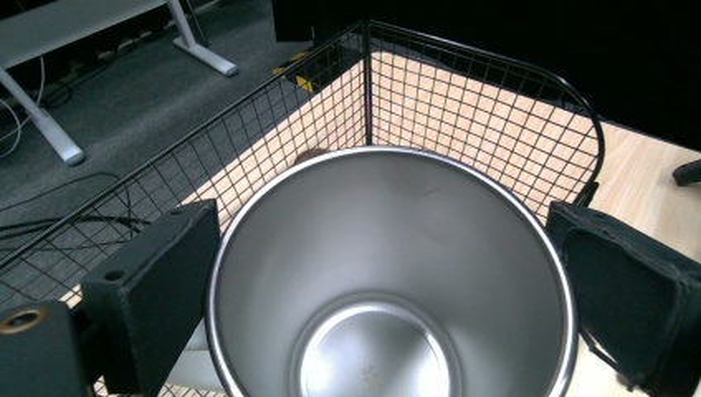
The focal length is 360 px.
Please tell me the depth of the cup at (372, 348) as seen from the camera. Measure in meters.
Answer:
~0.108 meters
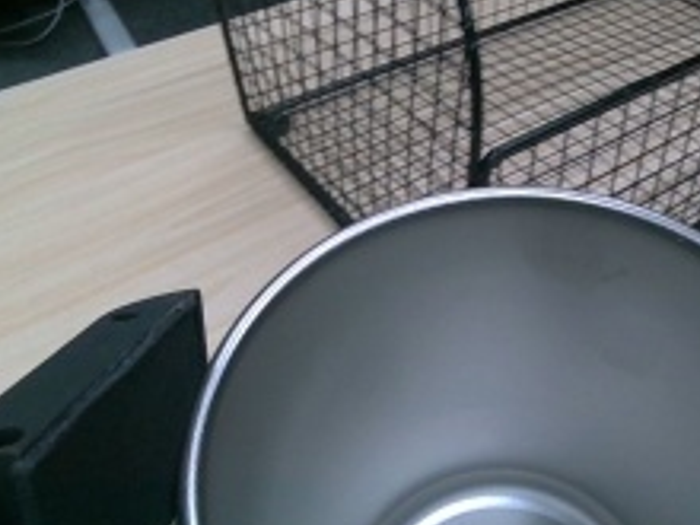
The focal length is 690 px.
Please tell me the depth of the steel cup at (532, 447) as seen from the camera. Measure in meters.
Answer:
~0.108 meters
